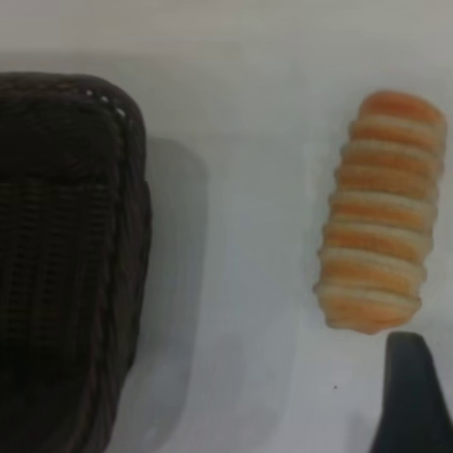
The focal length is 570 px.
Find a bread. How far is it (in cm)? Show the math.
Pixel: (374, 252)
Opposite edges: (360, 330), (404, 94)
Span in the image = sqrt((404 - 360)^2 + (330 - 94)^2) = 240 px
Real span ≈ 14.0 cm
Distance = focal length * real span / span in the image = 570 * 14.0 / 240 = 33.2 cm
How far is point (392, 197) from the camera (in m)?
0.317
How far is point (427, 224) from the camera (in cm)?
32.4
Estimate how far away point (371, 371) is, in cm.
33.9
